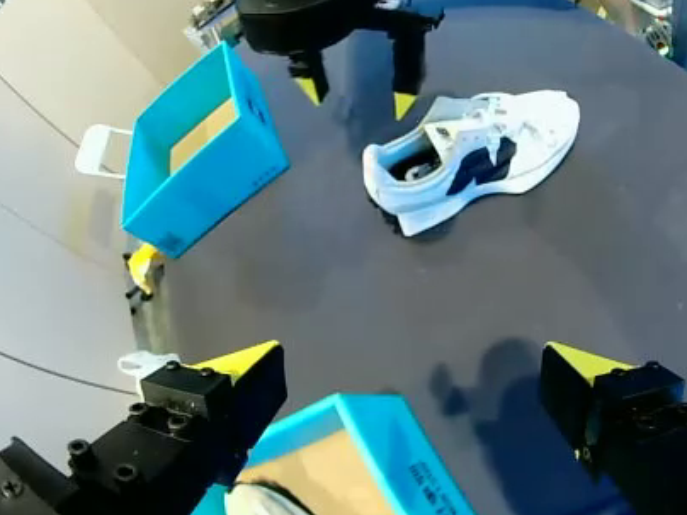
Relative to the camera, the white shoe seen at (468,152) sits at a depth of 35.6 centimeters.
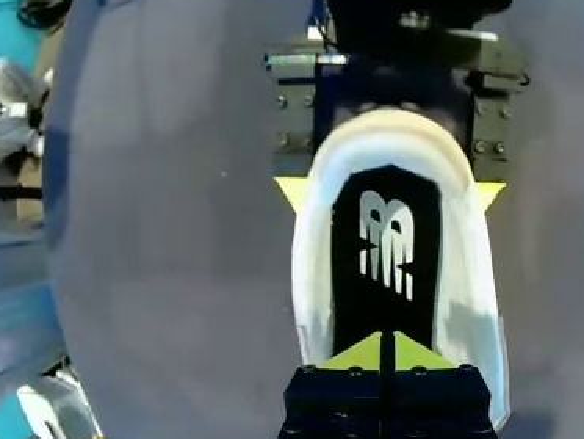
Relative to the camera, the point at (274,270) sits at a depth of 23.0 centimeters.
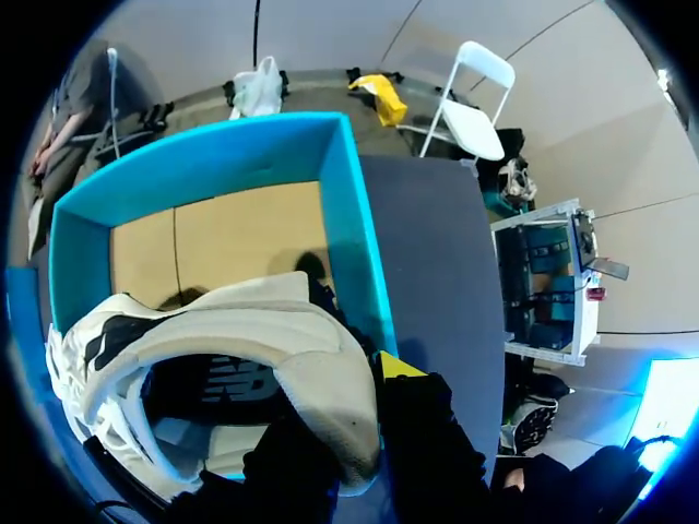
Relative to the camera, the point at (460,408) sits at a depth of 34.9 centimeters.
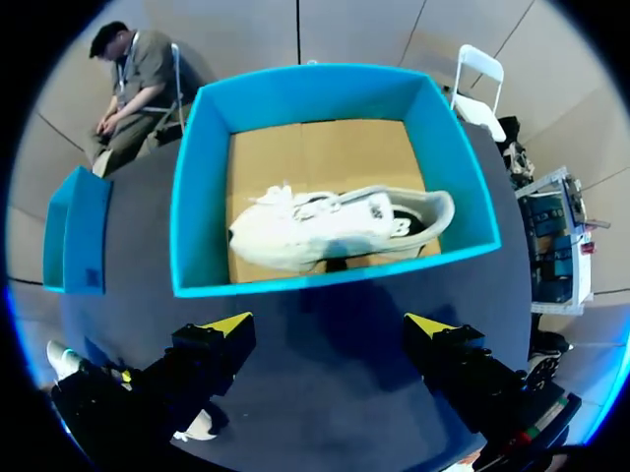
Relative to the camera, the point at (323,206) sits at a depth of 23.1 centimeters.
